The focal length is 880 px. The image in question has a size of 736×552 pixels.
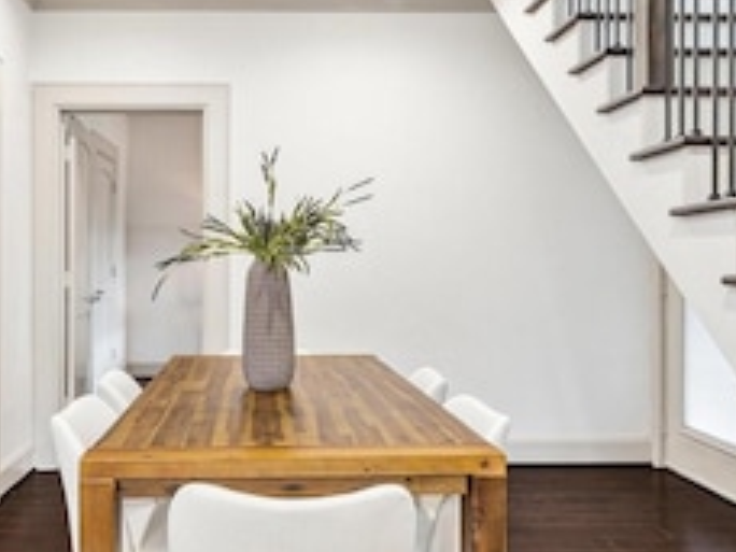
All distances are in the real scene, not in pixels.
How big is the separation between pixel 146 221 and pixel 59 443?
6878 millimetres

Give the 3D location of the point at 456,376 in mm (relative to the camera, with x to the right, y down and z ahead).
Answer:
(451, 542, 4852)

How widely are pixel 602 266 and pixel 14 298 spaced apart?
10.2 feet

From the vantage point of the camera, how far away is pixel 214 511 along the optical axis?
4.96 ft

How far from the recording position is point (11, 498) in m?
4.12

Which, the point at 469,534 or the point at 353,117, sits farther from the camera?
the point at 353,117

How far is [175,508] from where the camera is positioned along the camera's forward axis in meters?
1.54

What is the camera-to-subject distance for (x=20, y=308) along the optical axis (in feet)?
14.2

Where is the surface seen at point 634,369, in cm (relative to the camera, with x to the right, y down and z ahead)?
(141, 51, 496)

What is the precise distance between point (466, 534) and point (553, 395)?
3.17 m

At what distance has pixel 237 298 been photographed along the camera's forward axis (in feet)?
15.5

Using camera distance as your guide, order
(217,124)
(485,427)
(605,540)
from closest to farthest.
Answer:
(485,427) → (605,540) → (217,124)

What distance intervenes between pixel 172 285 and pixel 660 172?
691 centimetres

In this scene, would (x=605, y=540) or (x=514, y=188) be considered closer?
(x=605, y=540)

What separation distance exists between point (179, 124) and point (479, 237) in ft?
15.3

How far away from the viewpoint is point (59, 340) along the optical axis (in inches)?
185

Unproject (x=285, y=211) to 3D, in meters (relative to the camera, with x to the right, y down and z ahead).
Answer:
(-0.47, -0.35, 4.73)

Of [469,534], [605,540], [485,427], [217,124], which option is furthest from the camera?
[217,124]

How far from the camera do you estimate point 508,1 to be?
4.16 m

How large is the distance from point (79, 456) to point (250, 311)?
31.1 inches

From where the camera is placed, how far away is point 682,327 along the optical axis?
481 centimetres

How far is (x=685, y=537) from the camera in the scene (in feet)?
12.5

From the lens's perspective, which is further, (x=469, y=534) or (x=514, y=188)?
(x=514, y=188)
